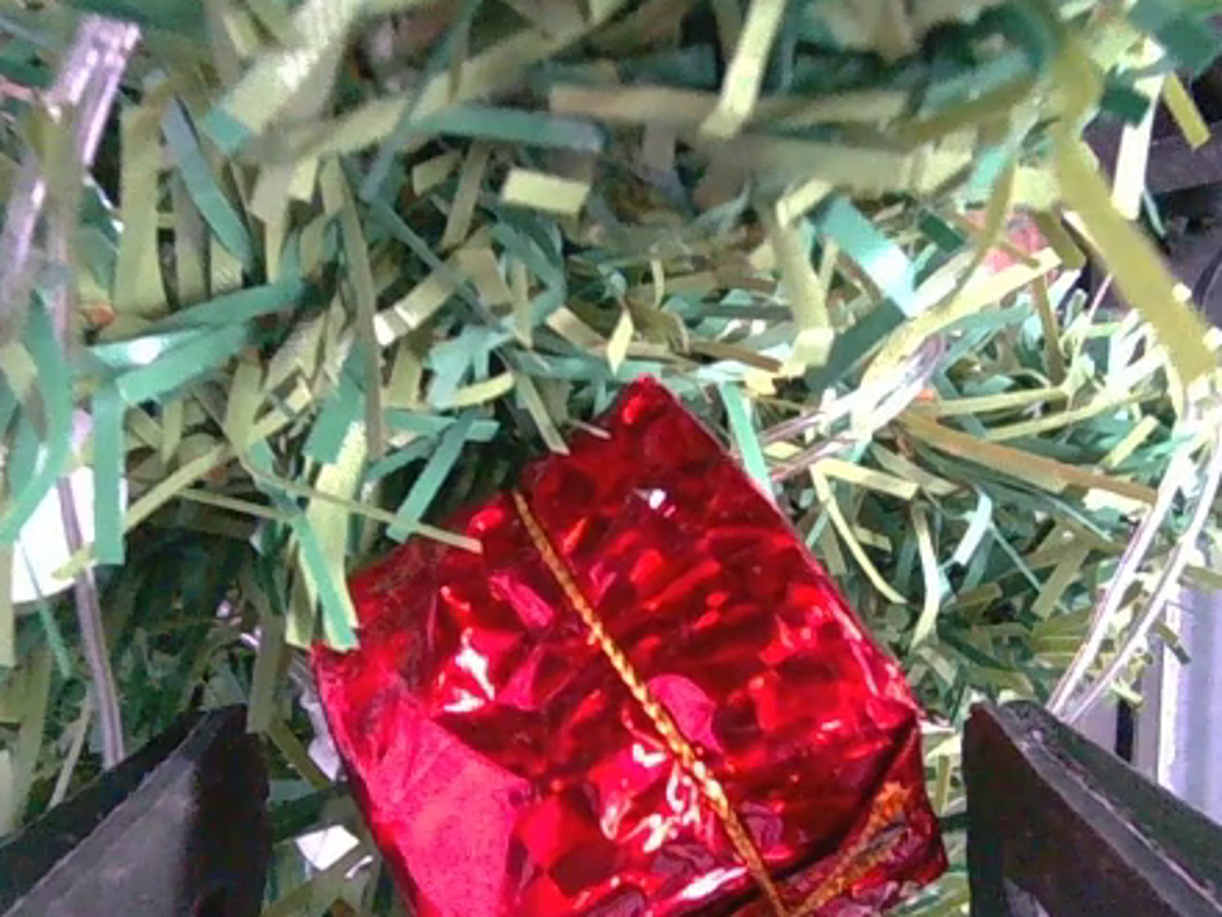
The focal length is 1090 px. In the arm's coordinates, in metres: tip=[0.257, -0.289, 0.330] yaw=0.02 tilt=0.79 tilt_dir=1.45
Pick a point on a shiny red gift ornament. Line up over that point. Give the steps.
Shiny red gift ornament: at (623, 701)
Going straight down, the gripper lands at: (612, 773)
Offset right in the image ≈ -0.003 m
Offset up in the image ≈ 0.005 m
Image right, in the arm's axes = (cos(yaw), sin(yaw)) = (cos(0.02), sin(0.02)) = (1.000, 0.020)
Image up, in the arm's axes = (-sin(yaw), cos(yaw)) = (-0.020, 1.000)
Move = offset right × image right + offset up × image up = -0.003 × (1.000, 0.020) + 0.005 × (-0.020, 1.000) = (-0.003, 0.005) m
Target = tip + move = (0.257, -0.289) + (-0.003, 0.005) = (0.254, -0.284) m
Distance to move = √((-0.003)² + 0.005²) = 0.006 m
Already lined up (within 0.02 m)? 0.006 < 0.02, so yes
